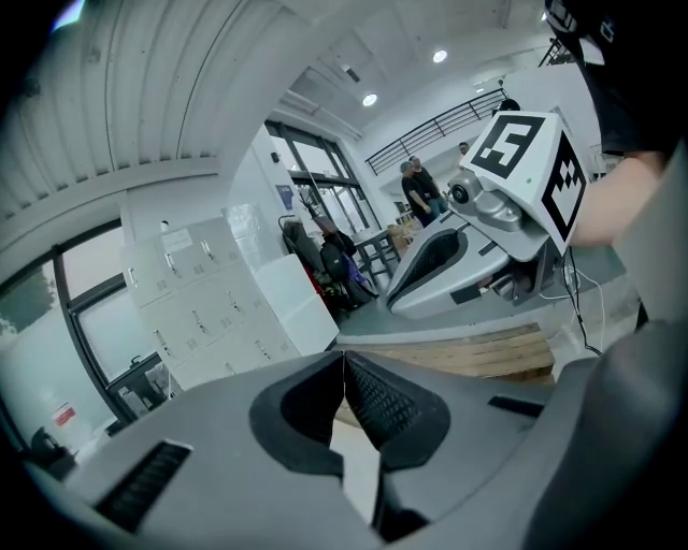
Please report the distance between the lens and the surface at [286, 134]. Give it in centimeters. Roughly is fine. The depth is 320cm.
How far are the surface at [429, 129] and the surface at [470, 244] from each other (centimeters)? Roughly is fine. They're about 697cm apart.
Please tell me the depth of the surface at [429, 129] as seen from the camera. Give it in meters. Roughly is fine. Somewhere near 4.18m.
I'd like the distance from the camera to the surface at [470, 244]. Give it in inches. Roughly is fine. 4in from the camera.
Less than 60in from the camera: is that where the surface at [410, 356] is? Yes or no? Yes
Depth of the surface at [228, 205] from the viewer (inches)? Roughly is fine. Maybe 67in.
